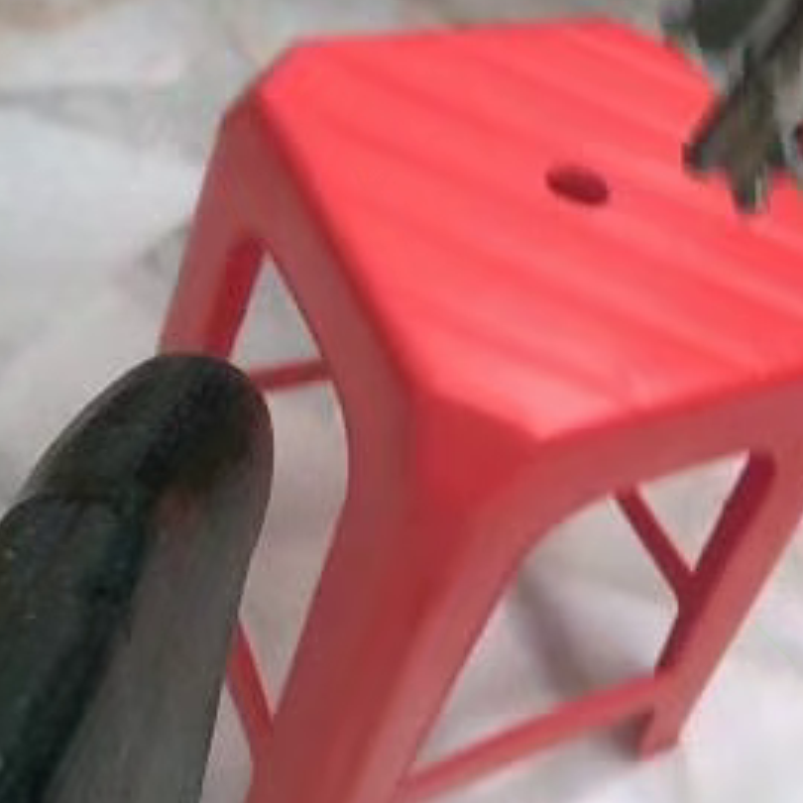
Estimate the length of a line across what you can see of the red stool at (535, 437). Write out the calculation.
Real size: about 43.3 cm
Edges: (474, 31), (579, 728)
Apparent size = sqrt((579 - 474)^2 + (728 - 31)^2) = 705 px
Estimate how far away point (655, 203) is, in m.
0.609
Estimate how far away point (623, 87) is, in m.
0.665
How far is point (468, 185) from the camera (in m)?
0.579
